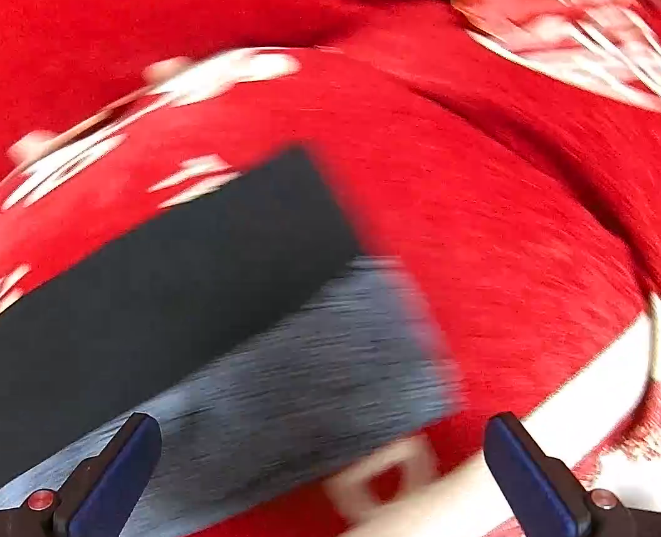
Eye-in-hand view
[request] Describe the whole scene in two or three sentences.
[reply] A soft red fabric with cream or white markings fills most of the view, with a pale band along the lower right. A piece that looks like cloth, part black and part mottled grey-blue, comes in from the left and is blurred by motion. The tips of two dark gripper fingers with blue inner faces are visible at the bottom.
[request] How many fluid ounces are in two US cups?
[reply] 16 fluid ounces
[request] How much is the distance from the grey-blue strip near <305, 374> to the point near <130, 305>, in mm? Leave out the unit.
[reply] 102
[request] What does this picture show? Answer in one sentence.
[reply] It shows a blurry close-up of a dark and grey-blue piece of fabric over a red fabric with cream patterns, with two gripper fingers at the bottom edge.
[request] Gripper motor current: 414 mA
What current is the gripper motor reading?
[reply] The gripper motor current reads 414 mA.
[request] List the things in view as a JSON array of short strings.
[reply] ["red fabric with cream patterns", "black and grey-blue cloth-like piece", "pale band", "left gripper finger", "right gripper finger"]
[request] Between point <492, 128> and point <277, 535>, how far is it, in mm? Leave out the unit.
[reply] 284
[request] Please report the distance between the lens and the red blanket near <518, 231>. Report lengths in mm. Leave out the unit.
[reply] 197
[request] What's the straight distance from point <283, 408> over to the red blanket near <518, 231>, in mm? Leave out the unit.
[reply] 154
